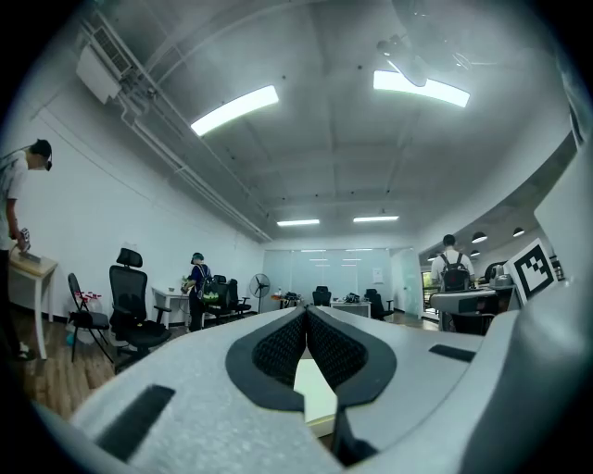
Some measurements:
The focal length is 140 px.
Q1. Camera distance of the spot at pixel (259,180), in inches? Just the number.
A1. 142.2

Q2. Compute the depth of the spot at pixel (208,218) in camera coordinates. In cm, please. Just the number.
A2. 299.1

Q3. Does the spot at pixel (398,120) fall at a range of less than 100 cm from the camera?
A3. Nope.

